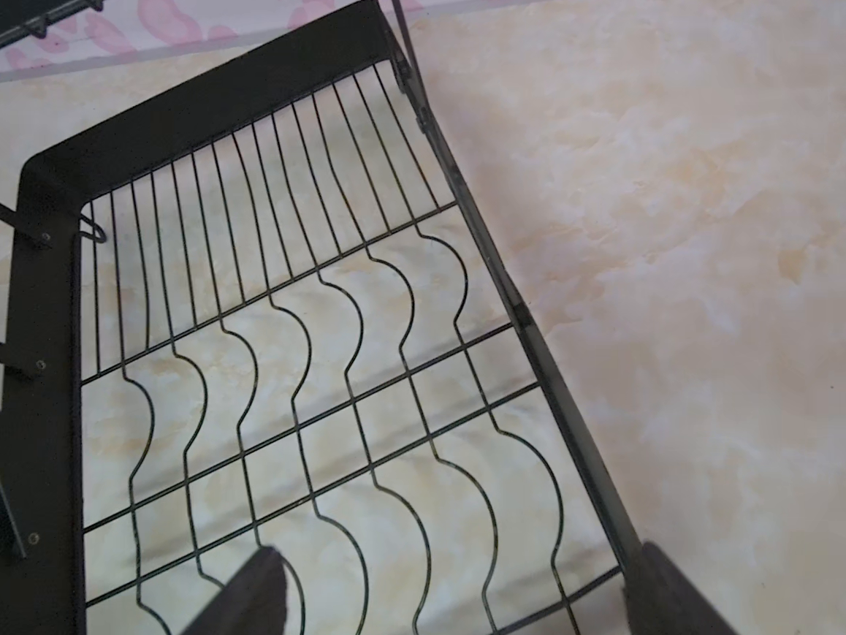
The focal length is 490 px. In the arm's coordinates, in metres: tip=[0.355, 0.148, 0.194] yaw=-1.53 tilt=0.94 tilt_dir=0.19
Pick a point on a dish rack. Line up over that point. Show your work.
Dish rack: at (301, 205)
Spot straight below the gripper: (522, 562)
Gap right in the picture ≈ -0.148 m
Gap up in the picture ≈ 0.218 m
Picture right, in the arm's axes = (cos(yaw), sin(yaw)) = (cos(-1.53), sin(-1.53)) = (0.041, -0.999)
Picture up, in the arm's axes = (-sin(yaw), cos(yaw)) = (0.999, 0.041)
Move = gap right × picture right + gap up × picture up = -0.148 × (0.041, -0.999) + 0.218 × (0.999, 0.041) = (0.212, 0.157) m
New position = tip + move = (0.355, 0.148) + (0.212, 0.157) = (0.567, 0.305) m
Distance to move = √(0.212² + 0.157²) = 0.264 m
Lined up to begin with (within 0.02 m)? 0.264 ≥ 0.02, so no
